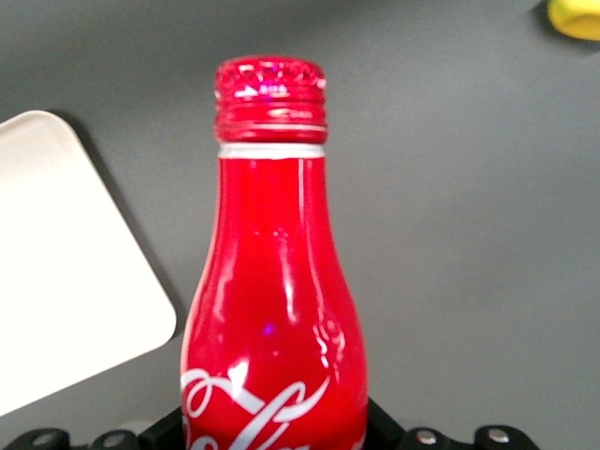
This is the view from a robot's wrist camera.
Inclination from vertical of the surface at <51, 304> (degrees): 90°
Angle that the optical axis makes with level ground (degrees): 80°
